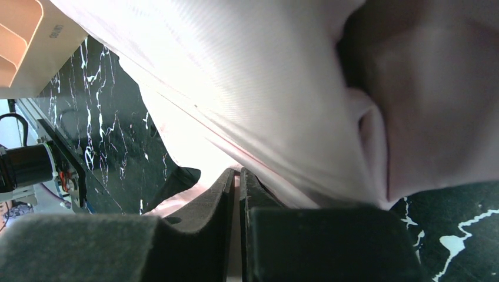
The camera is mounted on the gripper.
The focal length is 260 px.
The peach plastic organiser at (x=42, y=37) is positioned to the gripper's left.
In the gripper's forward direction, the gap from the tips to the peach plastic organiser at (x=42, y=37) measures 15.8 cm.
